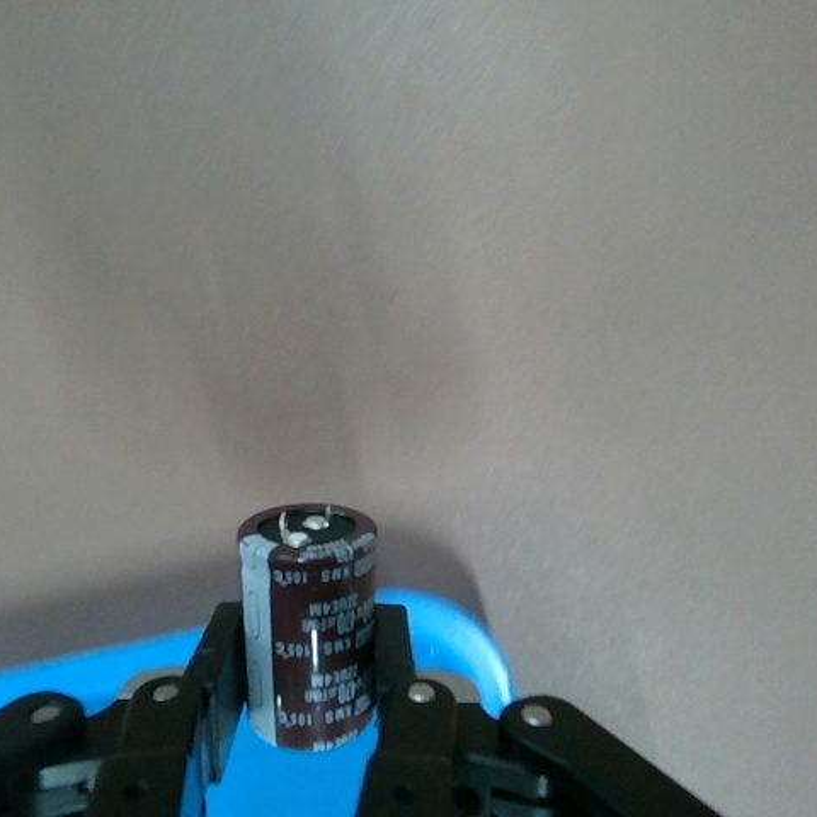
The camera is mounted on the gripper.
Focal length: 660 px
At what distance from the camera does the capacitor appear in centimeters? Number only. 13.4
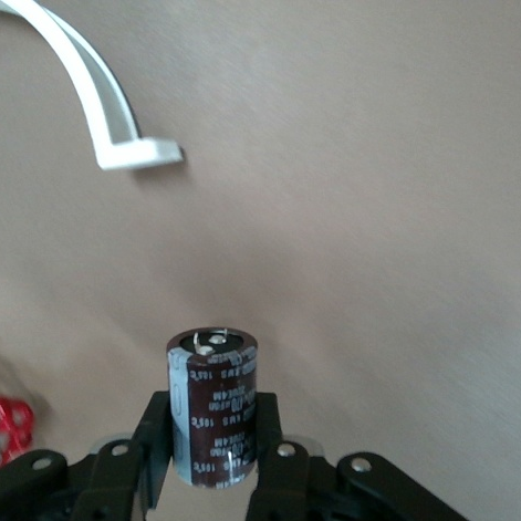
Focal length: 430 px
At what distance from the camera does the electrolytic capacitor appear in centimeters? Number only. 13.3
